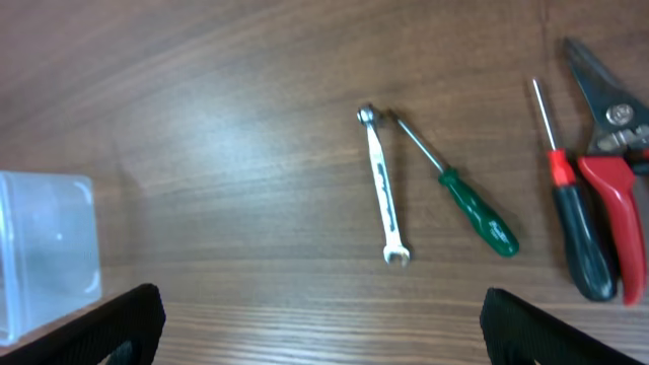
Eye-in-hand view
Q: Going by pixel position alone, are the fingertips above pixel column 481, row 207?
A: Nope
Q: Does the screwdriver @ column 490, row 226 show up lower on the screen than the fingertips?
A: Nope
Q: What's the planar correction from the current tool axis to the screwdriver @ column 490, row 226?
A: 11.4 cm to the right / 4.9 cm down
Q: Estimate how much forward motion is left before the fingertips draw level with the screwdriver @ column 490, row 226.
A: 11.9 cm
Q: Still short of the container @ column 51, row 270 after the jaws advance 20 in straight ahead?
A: Nope
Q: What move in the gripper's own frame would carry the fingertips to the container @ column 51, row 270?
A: 30.2 cm to the left / 16.9 cm down / 21.4 cm forward
